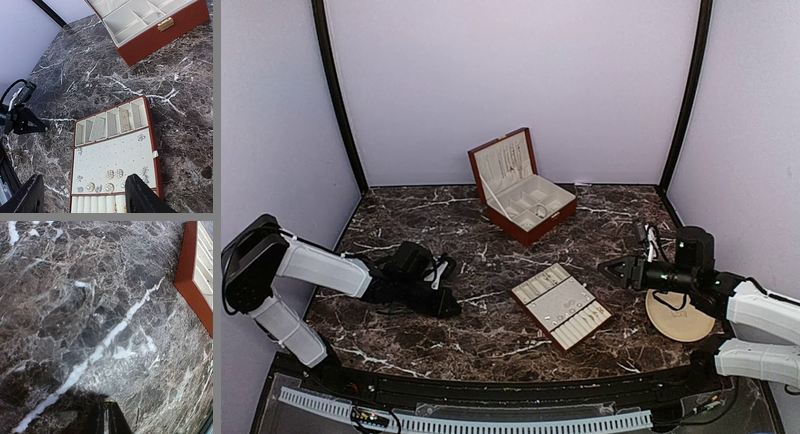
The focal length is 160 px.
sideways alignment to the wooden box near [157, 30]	Right: 14.6 centimetres.
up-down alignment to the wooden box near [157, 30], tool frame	Up: 10.0 centimetres.
